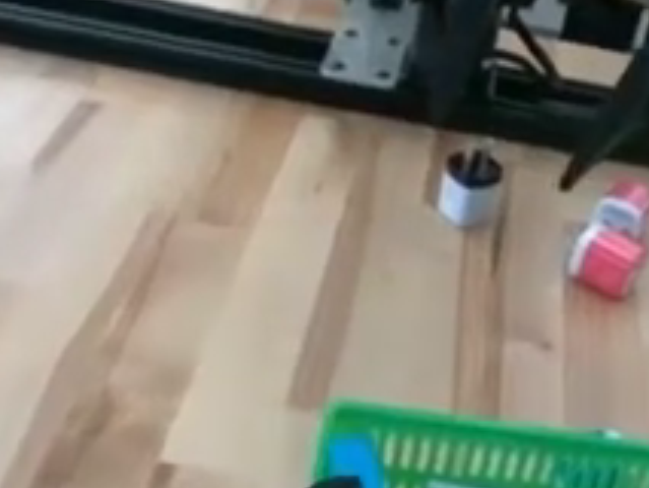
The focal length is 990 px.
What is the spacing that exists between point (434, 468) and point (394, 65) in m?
0.364

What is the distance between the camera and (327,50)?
71.0 centimetres

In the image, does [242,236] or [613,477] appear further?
[242,236]

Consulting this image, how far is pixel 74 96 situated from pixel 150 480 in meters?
0.316

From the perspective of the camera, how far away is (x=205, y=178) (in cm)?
59.9

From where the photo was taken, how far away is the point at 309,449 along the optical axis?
0.434 m

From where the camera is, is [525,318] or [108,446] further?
[525,318]

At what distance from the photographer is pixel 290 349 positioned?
0.487 meters

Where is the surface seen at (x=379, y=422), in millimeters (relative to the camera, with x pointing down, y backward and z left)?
(68, -378, -22)

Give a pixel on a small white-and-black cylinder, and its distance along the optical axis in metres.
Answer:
(473, 190), 0.568 metres

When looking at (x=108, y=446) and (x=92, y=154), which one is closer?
(x=108, y=446)

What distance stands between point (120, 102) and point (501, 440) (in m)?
0.380

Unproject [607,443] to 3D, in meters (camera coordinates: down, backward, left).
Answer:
(0.078, -0.372, -0.111)

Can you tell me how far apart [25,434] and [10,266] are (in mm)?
114

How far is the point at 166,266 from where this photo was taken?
1.742ft

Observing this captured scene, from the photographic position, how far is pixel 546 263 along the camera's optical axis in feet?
1.839

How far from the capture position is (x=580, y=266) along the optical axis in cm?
54.0

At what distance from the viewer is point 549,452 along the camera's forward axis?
377 mm
